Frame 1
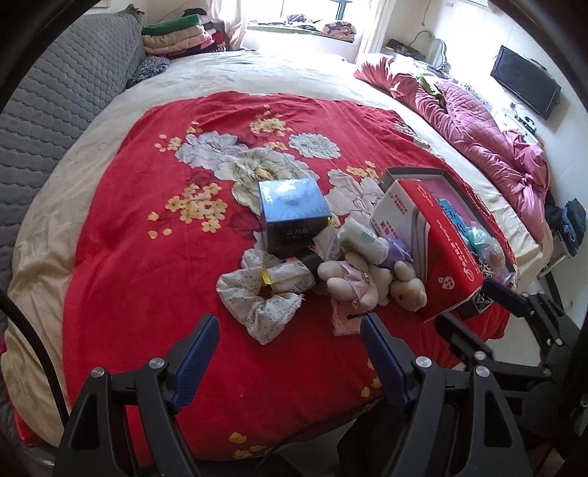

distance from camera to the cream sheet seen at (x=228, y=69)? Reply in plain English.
Close to 74.6 cm.

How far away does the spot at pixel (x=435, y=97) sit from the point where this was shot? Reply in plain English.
The spot at pixel (x=435, y=97) sits about 73.3 cm away.

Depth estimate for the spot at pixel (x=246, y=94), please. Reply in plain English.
The spot at pixel (x=246, y=94) sits about 50.5 cm away.

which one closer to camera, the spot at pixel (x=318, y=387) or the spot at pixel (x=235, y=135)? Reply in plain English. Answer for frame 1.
That would be the spot at pixel (x=318, y=387).

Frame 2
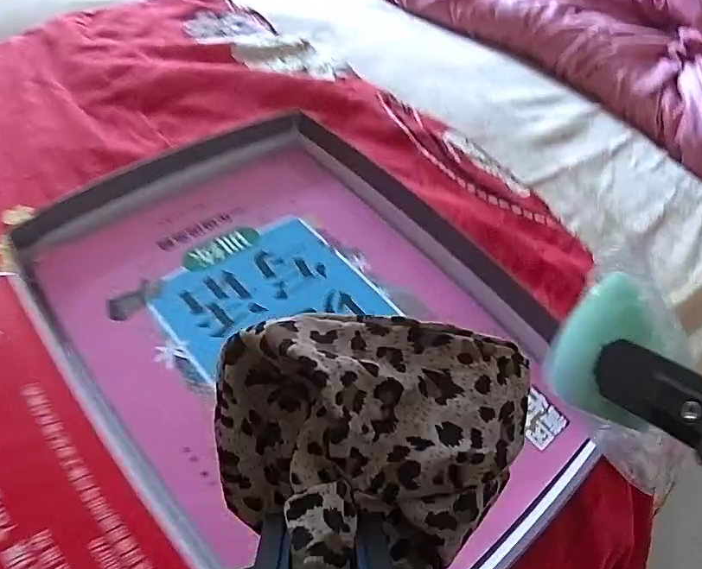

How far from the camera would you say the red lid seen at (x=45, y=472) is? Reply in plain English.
I'd say 14.0 cm.

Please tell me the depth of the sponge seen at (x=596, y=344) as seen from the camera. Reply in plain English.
14.9 cm, roughly.

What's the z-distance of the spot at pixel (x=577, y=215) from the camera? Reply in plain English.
Roughly 42.3 cm from the viewpoint.

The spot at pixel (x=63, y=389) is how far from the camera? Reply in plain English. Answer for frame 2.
The spot at pixel (x=63, y=389) sits about 16.2 cm away.

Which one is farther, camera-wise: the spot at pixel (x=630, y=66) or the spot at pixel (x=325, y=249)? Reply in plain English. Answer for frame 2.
The spot at pixel (x=630, y=66) is more distant.

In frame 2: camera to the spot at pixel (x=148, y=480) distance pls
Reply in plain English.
Somewhere near 21.9 cm.

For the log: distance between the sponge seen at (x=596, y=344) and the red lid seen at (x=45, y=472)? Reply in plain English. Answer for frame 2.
Somewhere around 17.6 cm.

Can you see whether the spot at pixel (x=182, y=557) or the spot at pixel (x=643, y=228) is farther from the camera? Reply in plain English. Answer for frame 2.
The spot at pixel (x=643, y=228) is deeper.

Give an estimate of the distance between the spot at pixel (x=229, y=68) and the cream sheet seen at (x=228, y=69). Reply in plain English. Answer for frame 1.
4.5 cm or so.

